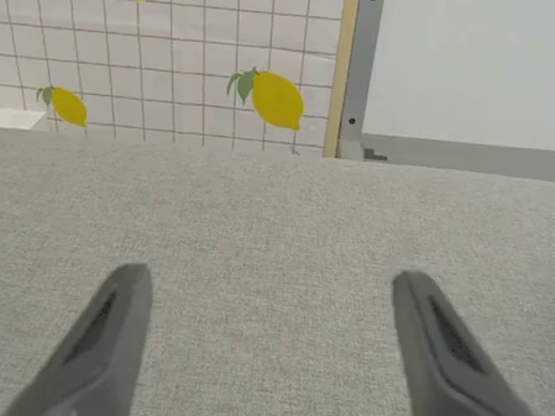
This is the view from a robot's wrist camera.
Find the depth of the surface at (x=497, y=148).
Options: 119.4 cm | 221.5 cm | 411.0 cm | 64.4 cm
119.4 cm
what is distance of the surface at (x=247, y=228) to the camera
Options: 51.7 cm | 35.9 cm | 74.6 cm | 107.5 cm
35.9 cm
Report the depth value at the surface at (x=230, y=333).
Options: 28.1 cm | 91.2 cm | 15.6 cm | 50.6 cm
28.1 cm
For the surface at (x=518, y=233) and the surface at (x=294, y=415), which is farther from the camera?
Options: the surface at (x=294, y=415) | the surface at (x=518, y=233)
the surface at (x=518, y=233)
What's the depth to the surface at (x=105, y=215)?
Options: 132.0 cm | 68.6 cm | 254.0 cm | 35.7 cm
35.7 cm
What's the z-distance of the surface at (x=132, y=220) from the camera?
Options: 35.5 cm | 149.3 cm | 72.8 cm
35.5 cm
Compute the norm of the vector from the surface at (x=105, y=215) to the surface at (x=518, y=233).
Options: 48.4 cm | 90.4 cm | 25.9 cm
25.9 cm
